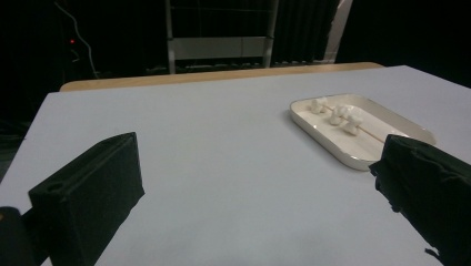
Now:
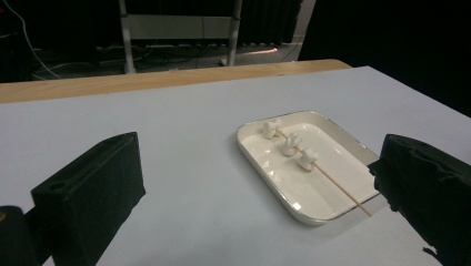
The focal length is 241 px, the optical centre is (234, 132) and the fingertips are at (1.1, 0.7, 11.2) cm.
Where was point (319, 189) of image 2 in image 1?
[366, 148]
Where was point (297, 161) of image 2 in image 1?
[343, 128]
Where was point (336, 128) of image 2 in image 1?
[376, 105]
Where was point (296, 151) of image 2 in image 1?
[342, 120]
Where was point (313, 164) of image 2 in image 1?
[359, 128]
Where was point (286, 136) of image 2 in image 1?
[332, 109]
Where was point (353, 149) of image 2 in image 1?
[396, 123]
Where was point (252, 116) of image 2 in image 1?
[300, 98]
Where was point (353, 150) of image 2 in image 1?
[396, 124]
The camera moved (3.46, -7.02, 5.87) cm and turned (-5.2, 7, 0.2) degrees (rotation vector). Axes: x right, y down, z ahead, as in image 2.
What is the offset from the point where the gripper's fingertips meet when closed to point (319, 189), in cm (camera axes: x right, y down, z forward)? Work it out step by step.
Match in image 1: (366, 148)
Lens distortion: small
Without the rotation = (366, 148) rotated by (5.2, -7, -0.2) degrees = (330, 125)
Shift in y = 125 - 189 = -64 px
Pixels from centre = 125 - 132 = -7 px
Depth = (focal length * move down - pixels from centre * move ahead) / shift = (241 * (-7.02) - (-7) * 5.87) / (-64) = (-1691.82 - (-41.09)) / (-64) = -1650.73 / (-64) = 25.8 cm
Right of the camera = (x - centre x) * depth / focal length = (319 - 234) * 25.8 / 241 = 9.1 cm
Down from the camera = (y - centre y) * depth / focal length = (189 - 132) * 25.8 / 241 = 6.1 cm
From the fingertips = (right, down, depth) - fingertips = (9.1, 6.1, 25.8) - (1.1, 0.7, 11.2) = (8.0, 5.4, 14.6) cm
Is that point where the fingertips would close? no
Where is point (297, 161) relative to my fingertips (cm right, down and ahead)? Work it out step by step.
Match in image 1: (343, 128)
Lens distortion: small
Without the rotation = (343, 128) rotated by (5.2, -7, -0.2) degrees = (310, 106)
Shift in y = 106 - 161 = -55 px
Pixels from centre = 106 - 132 = -26 px
Depth = (focal length * move down - pixels from centre * move ahead) / shift = (241 * (-7.02) - (-26) * 5.87) / (-55) = (-1691.82 - (-152.62)) / (-55) = -1539.2 / (-55) = 28.0 cm
Right of the camera = (x - centre x) * depth / focal length = (297 - 234) * 28.0 / 241 = 7.3 cm
Down from the camera = (y - centre y) * depth / focal length = (161 - 132) * 28.0 / 241 = 3.4 cm
From the fingertips = (right, down, depth) - fingertips = (7.3, 3.4, 28.0) - (1.1, 0.7, 11.2) = (6.2, 2.7, 16.8) cm
Is that point where the fingertips would close? no
